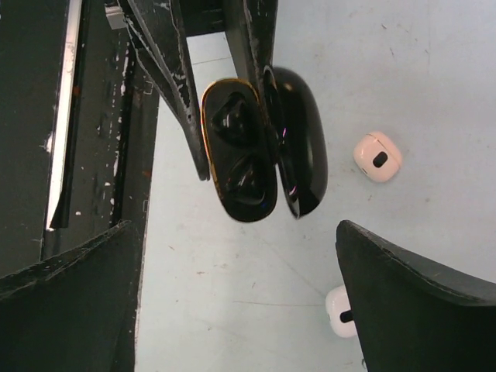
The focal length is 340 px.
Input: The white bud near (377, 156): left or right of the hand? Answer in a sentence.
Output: In the photo, the white bud near (377, 156) is found to the right of the gripper.
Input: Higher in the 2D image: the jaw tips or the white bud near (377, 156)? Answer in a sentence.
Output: The white bud near (377, 156) is higher in the 2D image.
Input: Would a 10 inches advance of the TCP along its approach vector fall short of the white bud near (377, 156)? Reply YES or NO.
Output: NO
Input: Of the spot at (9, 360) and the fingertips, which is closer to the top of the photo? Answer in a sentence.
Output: The fingertips are nearer the top of the photo than the spot at (9, 360).
